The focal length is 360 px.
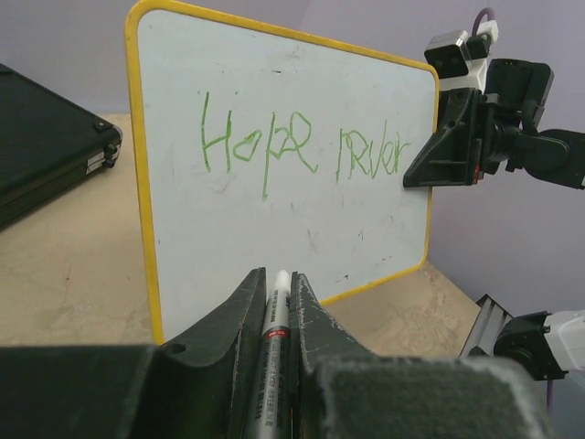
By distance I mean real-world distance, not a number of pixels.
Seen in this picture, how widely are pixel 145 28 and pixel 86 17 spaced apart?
47.6 cm

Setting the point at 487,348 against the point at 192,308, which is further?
the point at 487,348

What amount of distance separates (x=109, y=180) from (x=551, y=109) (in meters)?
0.746

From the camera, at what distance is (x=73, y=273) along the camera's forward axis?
38.0cm

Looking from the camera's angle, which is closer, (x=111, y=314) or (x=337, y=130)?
(x=337, y=130)

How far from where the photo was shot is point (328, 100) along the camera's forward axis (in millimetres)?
276

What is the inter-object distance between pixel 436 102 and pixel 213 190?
26.4 centimetres

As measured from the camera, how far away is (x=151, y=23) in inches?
7.49

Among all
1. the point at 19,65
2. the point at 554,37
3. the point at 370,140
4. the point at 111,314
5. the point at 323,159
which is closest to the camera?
the point at 323,159

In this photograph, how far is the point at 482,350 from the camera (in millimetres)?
601

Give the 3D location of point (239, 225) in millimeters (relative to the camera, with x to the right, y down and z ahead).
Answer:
(-40, 2, 243)

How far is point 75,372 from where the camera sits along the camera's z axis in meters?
0.036

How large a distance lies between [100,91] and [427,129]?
1.871 ft

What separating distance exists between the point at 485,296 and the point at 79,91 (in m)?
0.882

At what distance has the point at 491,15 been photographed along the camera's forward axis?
1.274ft

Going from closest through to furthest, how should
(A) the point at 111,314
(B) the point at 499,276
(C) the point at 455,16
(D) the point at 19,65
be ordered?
(A) the point at 111,314
(D) the point at 19,65
(C) the point at 455,16
(B) the point at 499,276

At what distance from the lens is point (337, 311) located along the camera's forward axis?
525 mm

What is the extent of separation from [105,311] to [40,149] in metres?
0.210

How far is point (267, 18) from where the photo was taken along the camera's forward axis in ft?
2.613

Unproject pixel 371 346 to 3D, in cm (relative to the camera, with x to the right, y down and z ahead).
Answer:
(10.4, 17.5, 50.2)

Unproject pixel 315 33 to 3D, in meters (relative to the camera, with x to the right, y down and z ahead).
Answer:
(0.043, -0.462, 0.868)

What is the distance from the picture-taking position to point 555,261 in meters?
0.673
